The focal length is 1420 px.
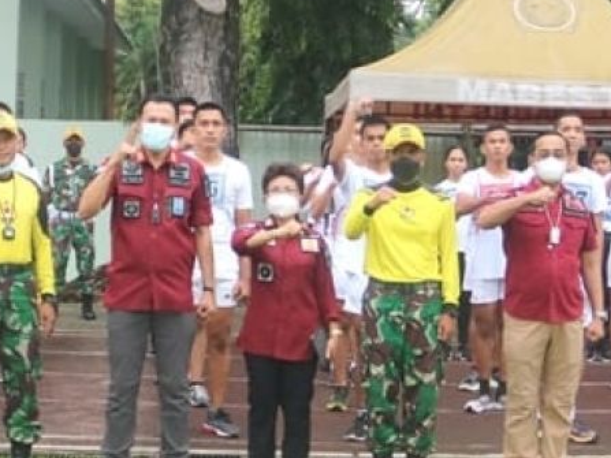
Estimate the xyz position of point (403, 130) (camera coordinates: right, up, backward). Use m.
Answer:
(0.51, 0.52, -7.54)

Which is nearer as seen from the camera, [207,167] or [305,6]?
[207,167]

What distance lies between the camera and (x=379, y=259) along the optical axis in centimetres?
759

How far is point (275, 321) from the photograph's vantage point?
24.1 feet

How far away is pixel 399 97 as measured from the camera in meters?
14.4

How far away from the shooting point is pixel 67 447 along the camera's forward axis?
8.48 meters

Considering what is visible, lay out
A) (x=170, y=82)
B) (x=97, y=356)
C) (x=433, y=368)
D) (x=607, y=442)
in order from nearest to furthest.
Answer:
(x=433, y=368) < (x=607, y=442) < (x=97, y=356) < (x=170, y=82)

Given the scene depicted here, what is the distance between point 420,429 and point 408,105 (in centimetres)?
1010

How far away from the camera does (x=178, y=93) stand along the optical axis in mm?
16673

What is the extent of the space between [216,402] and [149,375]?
288 centimetres

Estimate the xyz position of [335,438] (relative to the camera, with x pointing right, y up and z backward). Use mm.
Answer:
(183, -1339, -9253)

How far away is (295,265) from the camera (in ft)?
24.3

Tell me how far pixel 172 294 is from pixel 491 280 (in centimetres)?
394

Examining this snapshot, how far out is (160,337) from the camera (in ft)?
23.9

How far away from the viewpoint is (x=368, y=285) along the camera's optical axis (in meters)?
7.73

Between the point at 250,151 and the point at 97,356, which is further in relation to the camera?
the point at 250,151

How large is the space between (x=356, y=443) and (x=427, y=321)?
1.77m

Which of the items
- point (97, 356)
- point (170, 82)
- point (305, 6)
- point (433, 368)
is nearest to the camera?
point (433, 368)

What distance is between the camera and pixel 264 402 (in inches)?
291

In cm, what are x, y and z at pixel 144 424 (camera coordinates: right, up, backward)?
(-107, -130, -941)

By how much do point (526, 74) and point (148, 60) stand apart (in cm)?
3457

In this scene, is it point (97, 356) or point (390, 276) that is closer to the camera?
point (390, 276)

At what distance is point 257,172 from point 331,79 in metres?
6.05
